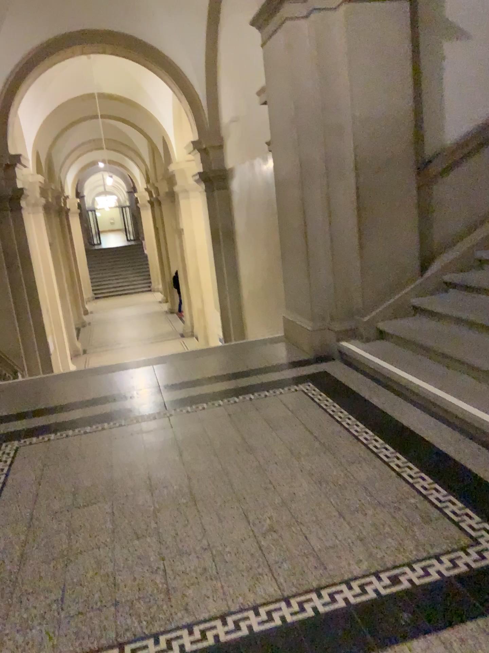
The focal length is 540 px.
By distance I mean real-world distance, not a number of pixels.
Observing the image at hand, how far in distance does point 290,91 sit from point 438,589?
3.86m

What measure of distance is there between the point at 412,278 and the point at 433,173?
3.03 feet

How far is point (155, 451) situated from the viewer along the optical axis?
334cm

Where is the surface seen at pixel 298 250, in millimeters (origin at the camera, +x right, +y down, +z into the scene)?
(493, -625, 4891)

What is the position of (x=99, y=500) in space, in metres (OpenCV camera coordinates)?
(-0.75, 0.94, 2.81)

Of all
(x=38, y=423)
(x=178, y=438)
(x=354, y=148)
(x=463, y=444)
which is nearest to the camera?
(x=463, y=444)

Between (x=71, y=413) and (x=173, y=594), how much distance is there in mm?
2404

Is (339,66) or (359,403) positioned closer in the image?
(359,403)

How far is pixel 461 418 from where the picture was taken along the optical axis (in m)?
3.16

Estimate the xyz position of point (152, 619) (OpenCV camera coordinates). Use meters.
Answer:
(-0.32, 1.07, 1.94)

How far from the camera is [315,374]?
4473 millimetres

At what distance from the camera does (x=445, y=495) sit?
2.52 m

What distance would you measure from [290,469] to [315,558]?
768mm

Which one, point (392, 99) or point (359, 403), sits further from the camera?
point (392, 99)

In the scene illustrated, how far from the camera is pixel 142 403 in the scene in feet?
14.0

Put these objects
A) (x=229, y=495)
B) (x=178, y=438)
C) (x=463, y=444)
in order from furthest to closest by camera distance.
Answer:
1. (x=178, y=438)
2. (x=463, y=444)
3. (x=229, y=495)

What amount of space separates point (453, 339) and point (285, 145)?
2.18 m

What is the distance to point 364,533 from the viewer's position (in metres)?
2.30

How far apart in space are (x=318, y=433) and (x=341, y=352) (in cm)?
131

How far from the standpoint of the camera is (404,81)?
14.1ft

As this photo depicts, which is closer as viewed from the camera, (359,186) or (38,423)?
(38,423)

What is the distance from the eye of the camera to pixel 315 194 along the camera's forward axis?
4539mm

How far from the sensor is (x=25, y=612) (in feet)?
6.72
